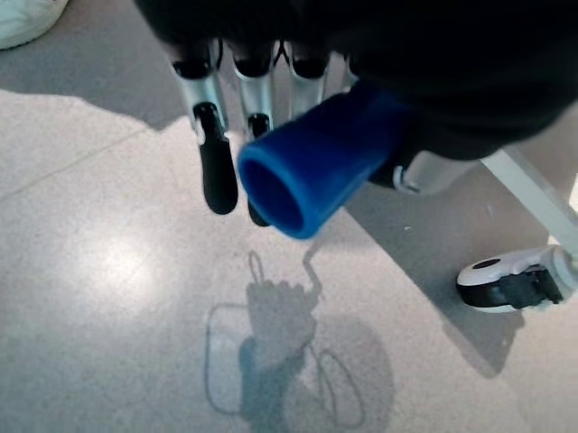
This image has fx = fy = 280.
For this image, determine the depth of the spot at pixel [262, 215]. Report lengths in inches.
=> Looks like 3.3 in.
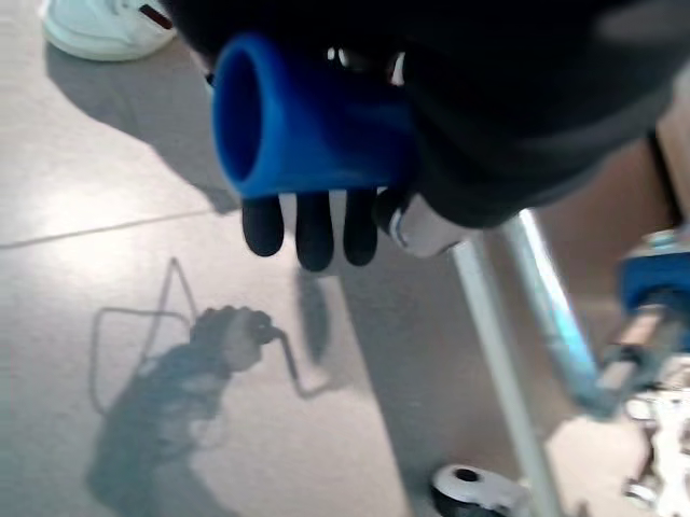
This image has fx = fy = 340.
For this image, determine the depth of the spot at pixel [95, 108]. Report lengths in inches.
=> Looks like 16.5 in.
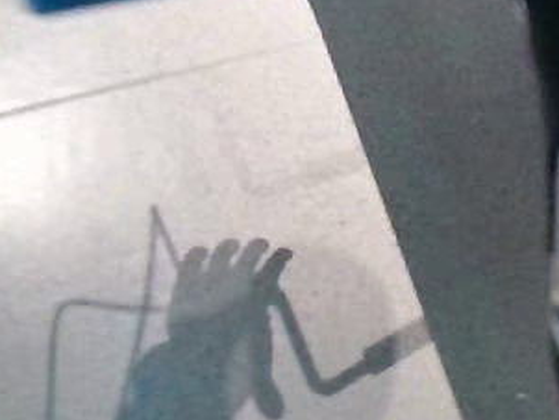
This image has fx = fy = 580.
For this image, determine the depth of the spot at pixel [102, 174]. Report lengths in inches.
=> Looks like 19.1 in.
